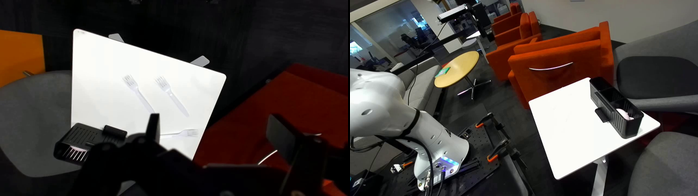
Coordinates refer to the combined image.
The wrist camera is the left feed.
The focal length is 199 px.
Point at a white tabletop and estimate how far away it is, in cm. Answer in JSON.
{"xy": [95, 82], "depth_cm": 58.9}
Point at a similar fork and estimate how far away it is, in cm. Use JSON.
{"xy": [178, 103], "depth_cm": 62.7}
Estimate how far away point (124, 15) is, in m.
1.140
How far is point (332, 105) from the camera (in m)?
0.830
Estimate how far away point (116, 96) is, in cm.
61.0
